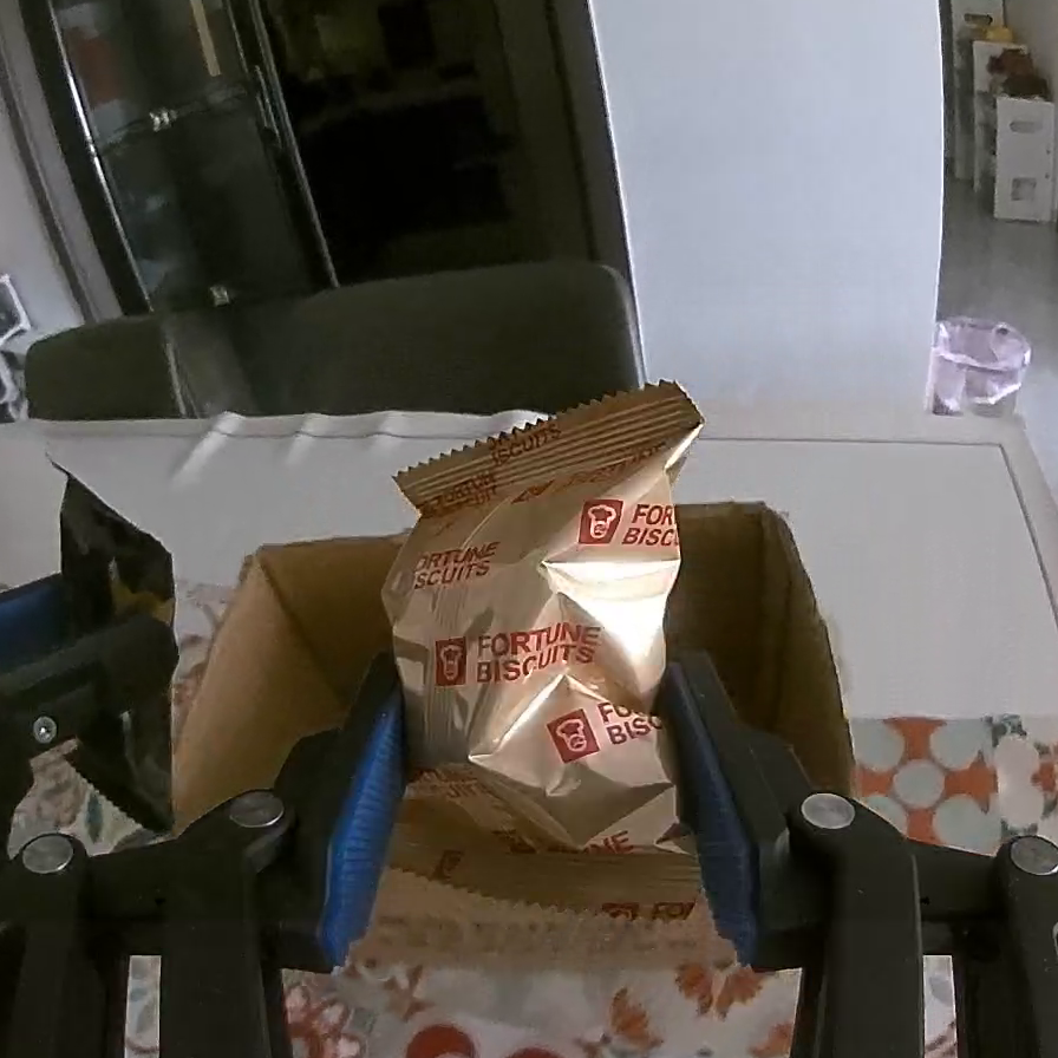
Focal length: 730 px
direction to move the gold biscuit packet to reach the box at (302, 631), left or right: left
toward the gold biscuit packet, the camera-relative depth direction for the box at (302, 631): closer
